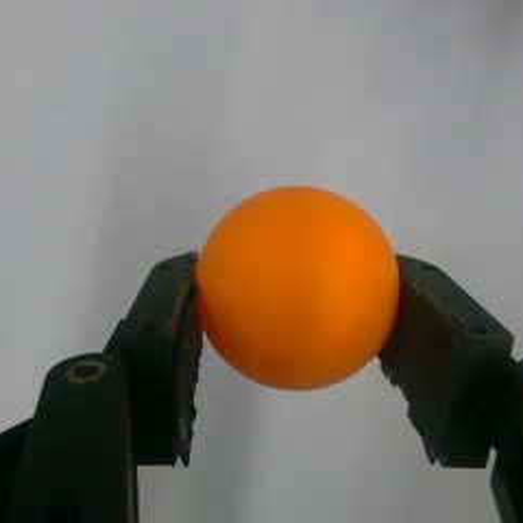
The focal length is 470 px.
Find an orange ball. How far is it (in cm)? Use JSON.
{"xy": [297, 269], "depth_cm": 7.3}
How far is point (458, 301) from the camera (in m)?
0.07
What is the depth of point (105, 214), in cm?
26.5
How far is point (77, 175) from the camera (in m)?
0.27
